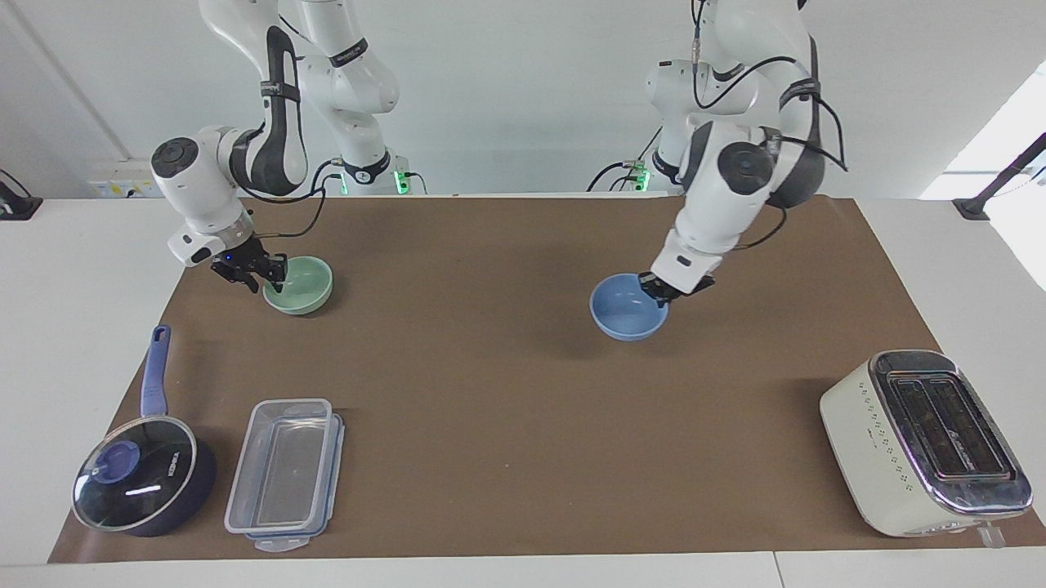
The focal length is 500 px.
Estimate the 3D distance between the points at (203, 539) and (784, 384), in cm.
104.3
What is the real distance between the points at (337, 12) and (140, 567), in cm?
101.6
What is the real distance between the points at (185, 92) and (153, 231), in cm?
75.0
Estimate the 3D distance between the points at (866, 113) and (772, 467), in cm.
158.0
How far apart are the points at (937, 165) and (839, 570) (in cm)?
197.7
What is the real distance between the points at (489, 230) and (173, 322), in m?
0.683
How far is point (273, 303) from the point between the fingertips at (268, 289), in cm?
3.9
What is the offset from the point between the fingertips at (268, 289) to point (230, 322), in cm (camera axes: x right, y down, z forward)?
-7.3, 6.7, -0.7
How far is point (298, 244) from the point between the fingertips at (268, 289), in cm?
15.7
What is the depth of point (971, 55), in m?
1.662
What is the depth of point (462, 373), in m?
0.967
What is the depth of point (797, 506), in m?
0.835
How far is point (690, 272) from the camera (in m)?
0.691
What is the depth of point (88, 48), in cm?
151.3
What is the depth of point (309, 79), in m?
1.088
